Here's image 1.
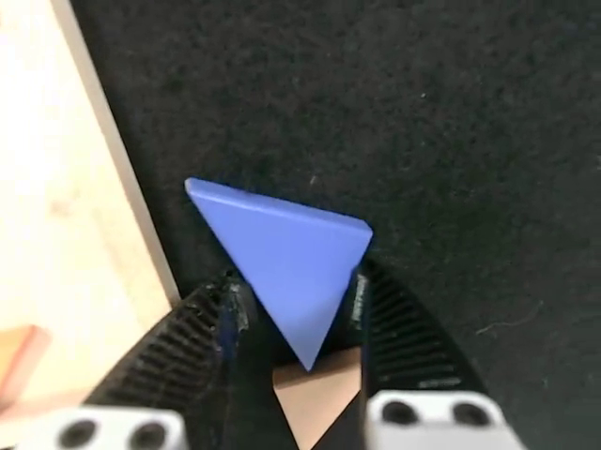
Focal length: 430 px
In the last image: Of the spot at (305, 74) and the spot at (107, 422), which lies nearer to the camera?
spot at (107, 422)
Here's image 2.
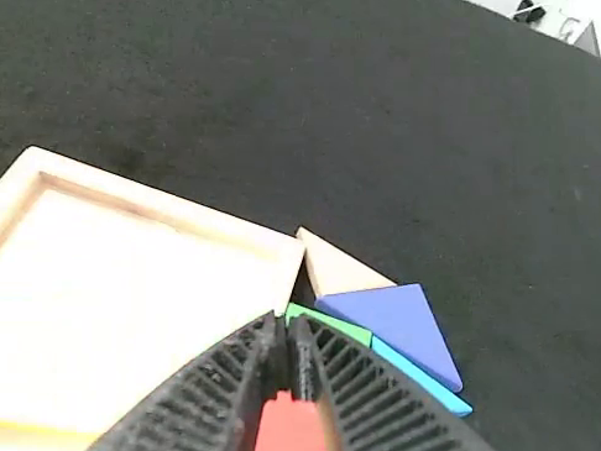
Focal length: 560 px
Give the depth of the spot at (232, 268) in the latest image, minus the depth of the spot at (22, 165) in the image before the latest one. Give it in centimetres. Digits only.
12.7
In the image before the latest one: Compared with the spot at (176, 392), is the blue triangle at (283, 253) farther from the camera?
Yep.
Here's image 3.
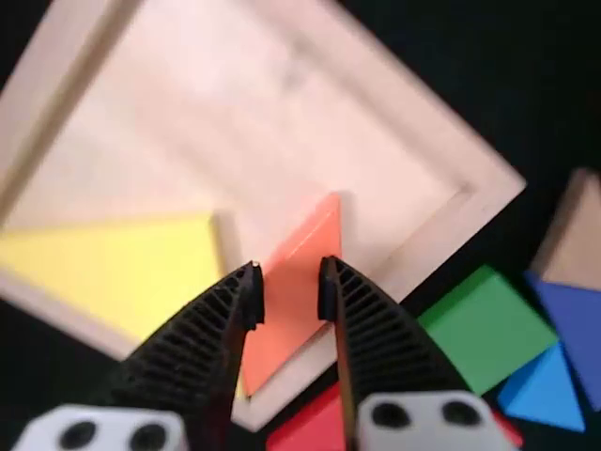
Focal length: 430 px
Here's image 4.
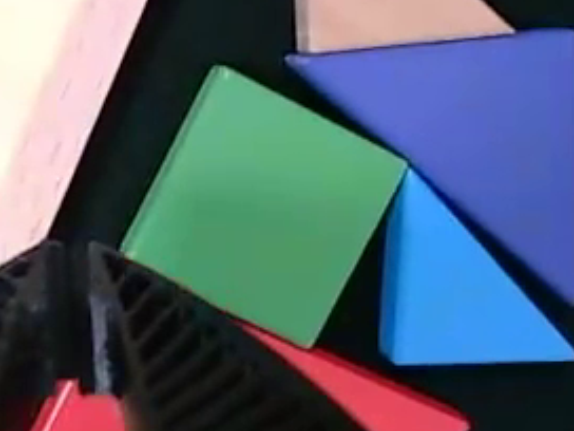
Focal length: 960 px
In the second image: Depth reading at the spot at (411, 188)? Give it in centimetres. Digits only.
27.9
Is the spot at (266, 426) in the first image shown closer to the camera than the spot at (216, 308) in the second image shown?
Yep.
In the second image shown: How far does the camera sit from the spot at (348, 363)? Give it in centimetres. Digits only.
11.2
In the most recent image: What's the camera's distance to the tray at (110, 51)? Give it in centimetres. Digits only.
15.1
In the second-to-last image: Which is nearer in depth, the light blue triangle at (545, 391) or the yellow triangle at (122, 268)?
yellow triangle
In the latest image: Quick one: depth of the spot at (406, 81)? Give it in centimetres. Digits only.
16.5
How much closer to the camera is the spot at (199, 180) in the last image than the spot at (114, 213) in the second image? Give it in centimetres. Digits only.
7.3
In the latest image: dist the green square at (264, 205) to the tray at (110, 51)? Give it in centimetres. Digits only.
3.6
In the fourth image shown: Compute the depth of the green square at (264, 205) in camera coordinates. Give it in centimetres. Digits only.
16.1
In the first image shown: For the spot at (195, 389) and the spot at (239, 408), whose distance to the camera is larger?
spot at (239, 408)
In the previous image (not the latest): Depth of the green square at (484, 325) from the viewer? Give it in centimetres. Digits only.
13.8
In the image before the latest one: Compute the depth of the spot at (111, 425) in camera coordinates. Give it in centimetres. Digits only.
7.1
